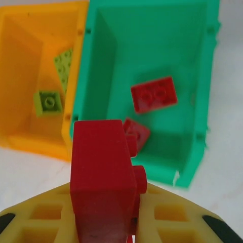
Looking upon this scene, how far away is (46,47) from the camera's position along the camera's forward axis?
29.5cm

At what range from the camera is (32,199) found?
0.231ft

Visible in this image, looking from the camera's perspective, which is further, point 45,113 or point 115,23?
point 45,113

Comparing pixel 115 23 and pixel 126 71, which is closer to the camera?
pixel 115 23

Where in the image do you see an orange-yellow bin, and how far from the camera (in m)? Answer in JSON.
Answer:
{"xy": [19, 66], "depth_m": 0.260}

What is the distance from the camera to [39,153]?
0.831 ft

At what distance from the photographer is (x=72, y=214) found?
63mm

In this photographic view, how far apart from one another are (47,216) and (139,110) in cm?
18.1

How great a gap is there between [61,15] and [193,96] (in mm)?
167

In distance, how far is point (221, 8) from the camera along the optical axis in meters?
0.244

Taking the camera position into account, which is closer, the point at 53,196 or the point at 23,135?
the point at 53,196

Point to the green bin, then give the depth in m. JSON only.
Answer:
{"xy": [157, 45], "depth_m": 0.252}

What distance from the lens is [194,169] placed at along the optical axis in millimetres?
181

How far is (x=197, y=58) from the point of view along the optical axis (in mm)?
198

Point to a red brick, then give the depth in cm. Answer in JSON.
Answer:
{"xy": [103, 177], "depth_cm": 5.9}

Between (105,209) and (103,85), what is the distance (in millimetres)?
190

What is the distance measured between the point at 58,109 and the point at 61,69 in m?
0.054

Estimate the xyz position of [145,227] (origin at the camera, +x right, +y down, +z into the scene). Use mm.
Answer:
(7, 30, 57)

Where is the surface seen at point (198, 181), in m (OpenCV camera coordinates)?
(0.088, 0.069, 0.237)

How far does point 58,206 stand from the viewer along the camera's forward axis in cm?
6.8
